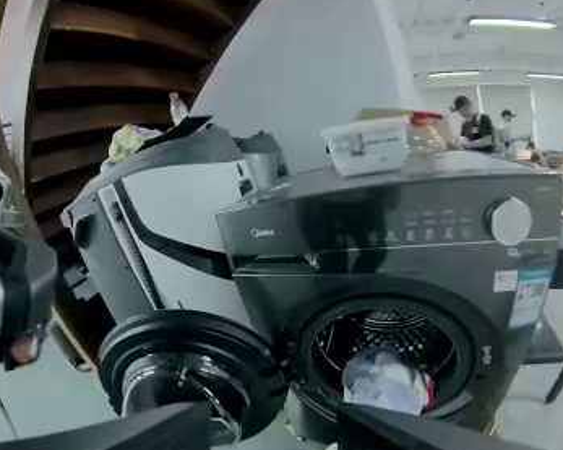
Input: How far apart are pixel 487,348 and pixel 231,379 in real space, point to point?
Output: 51.4 cm
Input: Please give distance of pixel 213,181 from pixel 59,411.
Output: 182.8 cm
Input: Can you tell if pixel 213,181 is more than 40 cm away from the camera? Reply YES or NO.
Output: YES
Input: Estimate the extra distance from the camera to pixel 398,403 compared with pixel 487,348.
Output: 9.8 cm
